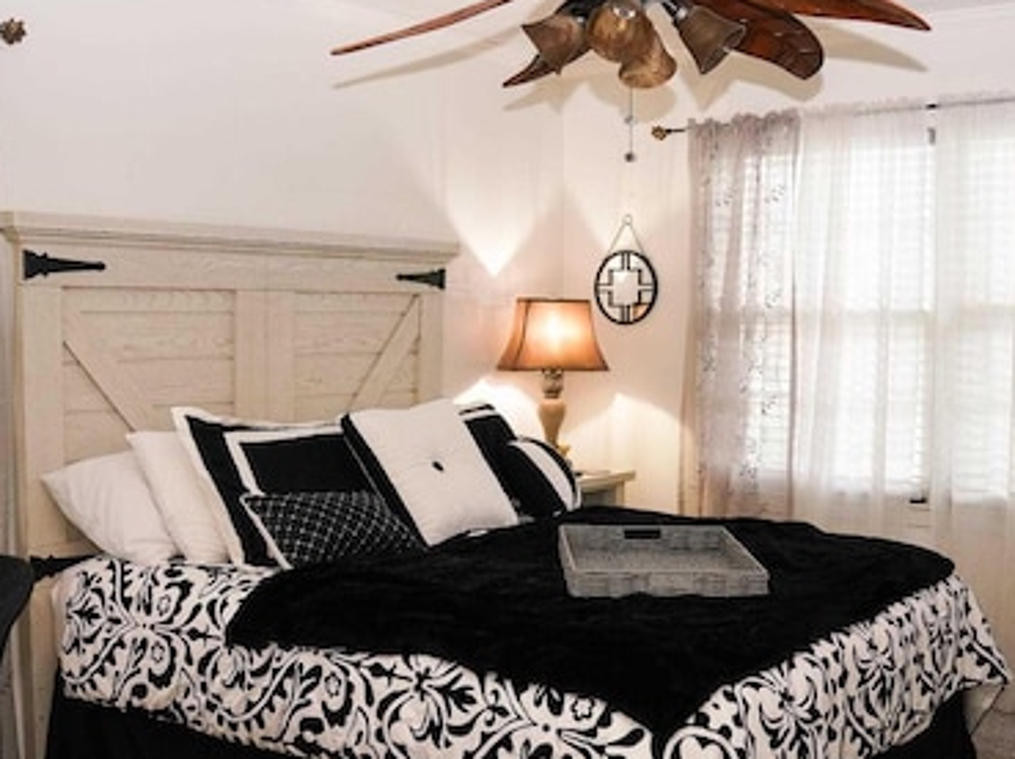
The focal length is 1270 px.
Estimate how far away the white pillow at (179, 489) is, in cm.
346.5
